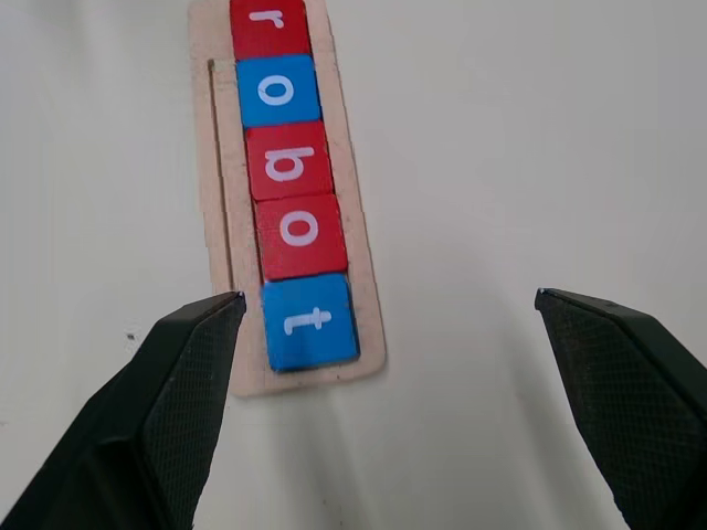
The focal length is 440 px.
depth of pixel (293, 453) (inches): 5.4
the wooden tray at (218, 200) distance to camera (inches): 6.0
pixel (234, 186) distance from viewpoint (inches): 6.0
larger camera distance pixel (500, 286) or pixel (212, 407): pixel (500, 286)
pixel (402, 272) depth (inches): 6.0
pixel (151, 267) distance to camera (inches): 5.9
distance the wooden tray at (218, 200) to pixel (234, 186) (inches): 0.3
